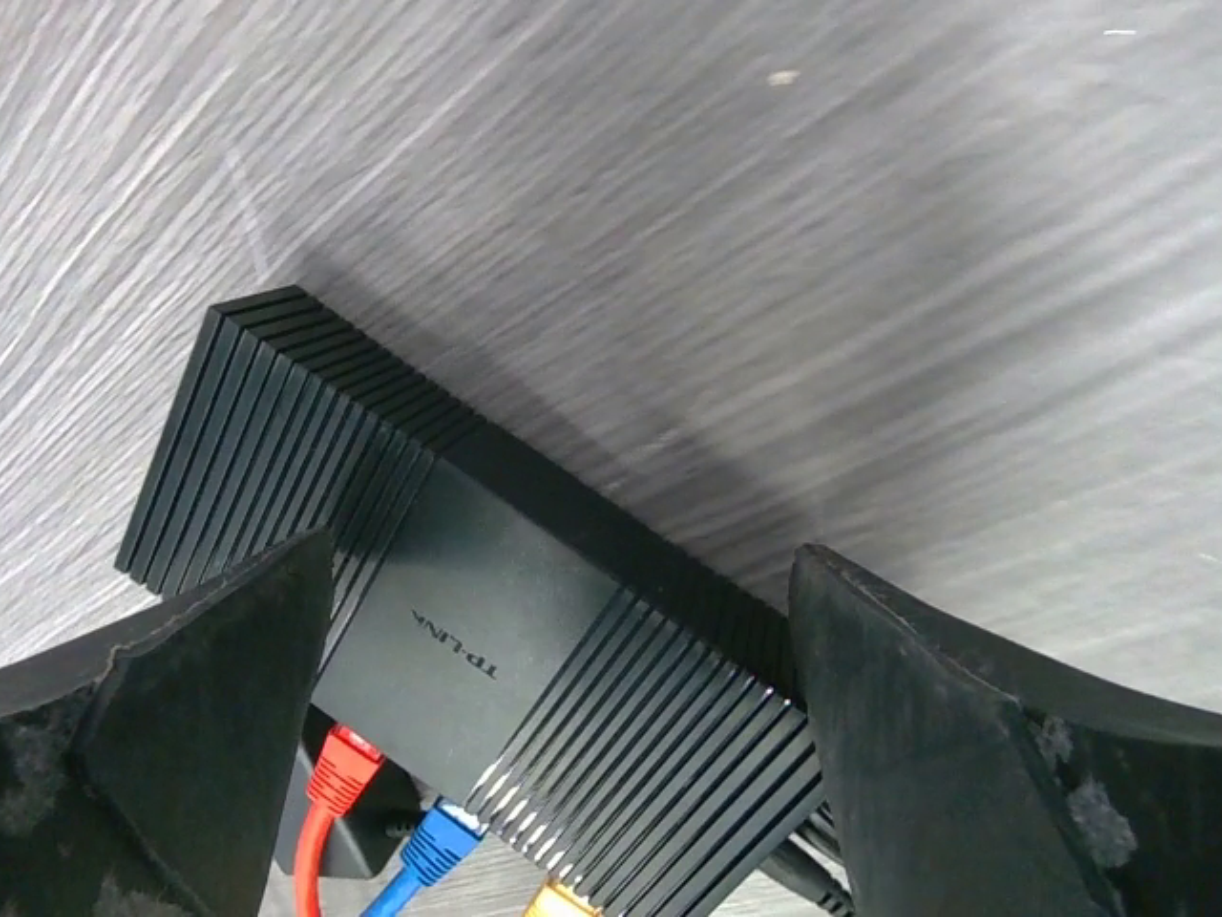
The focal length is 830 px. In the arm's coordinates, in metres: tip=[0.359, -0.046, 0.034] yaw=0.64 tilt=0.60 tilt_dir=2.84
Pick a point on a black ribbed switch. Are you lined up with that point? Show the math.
Black ribbed switch: pixel (520, 612)
Going straight down, the gripper lands at: (551, 554)
Offset right in the image: about -0.002 m
Offset up in the image: about -0.008 m
Image right, in the arm's axes = (cos(yaw), sin(yaw)) = (cos(0.64), sin(0.64)) = (0.802, 0.597)
Image up, in the arm's axes = (-sin(yaw), cos(yaw)) = (-0.597, 0.802)
Move = offset right * image right + offset up * image up = -0.002 * (0.802, 0.597) + (-0.008) * (-0.597, 0.802) = (0.003, -0.008) m
Target = tip + move = (0.359, -0.046) + (0.003, -0.008) = (0.362, -0.054) m
Distance to move = sqrt(0.003^2 + (-0.008)^2) = 0.009 m
Lined up (within 0.02 m)? 0.009 < 0.02, so yes
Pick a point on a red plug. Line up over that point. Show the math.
Red plug: pixel (344, 761)
Going straight down, the gripper lands at: (551, 554)
Offset right in the image: about -0.043 m
Offset up in the image: about -0.055 m
Image right, in the arm's axes = (cos(yaw), sin(yaw)) = (cos(0.64), sin(0.64)) = (0.802, 0.597)
Image up, in the arm's axes = (-sin(yaw), cos(yaw)) = (-0.597, 0.802)
Move = offset right * image right + offset up * image up = -0.043 * (0.802, 0.597) + (-0.055) * (-0.597, 0.802) = (-0.002, -0.070) m
Target = tip + move = (0.359, -0.046) + (-0.002, -0.070) = (0.357, -0.116) m
Distance to move = sqrt((-0.002)^2 + (-0.070)^2) = 0.070 m
Lined up before the move (within 0.02 m)? 0.070 >= 0.02, so no
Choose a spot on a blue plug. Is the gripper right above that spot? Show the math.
Blue plug: pixel (445, 841)
Going straight down, the gripper lands at: (551, 554)
Offset right in the image: about -0.021 m
Offset up in the image: about -0.072 m
Image right, in the arm's axes = (cos(yaw), sin(yaw)) = (cos(0.64), sin(0.64)) = (0.802, 0.597)
Image up, in the arm's axes = (-sin(yaw), cos(yaw)) = (-0.597, 0.802)
Move = offset right * image right + offset up * image up = -0.021 * (0.802, 0.597) + (-0.072) * (-0.597, 0.802) = (0.026, -0.070) m
Target = tip + move = (0.359, -0.046) + (0.026, -0.070) = (0.385, -0.116) m
Distance to move = sqrt(0.026^2 + (-0.070)^2) = 0.075 m
Lined up (within 0.02 m)? 0.075 >= 0.02, so no
